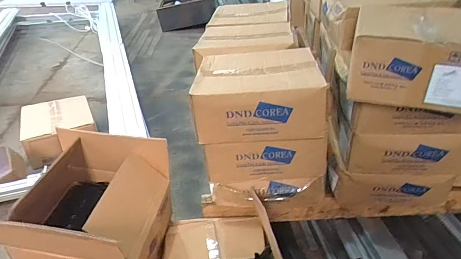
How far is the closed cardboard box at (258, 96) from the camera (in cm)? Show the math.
Edge pixels: (189, 96), (327, 88)
Real size ≈ 37.0 cm
Size in the image = √((327 - 189)² + (96 - 88)²) = 138 px
Focal length ≈ 340 px
Depth = focal length × real size / size in the image = 340 × 37.0 / 138 = 91.2 cm
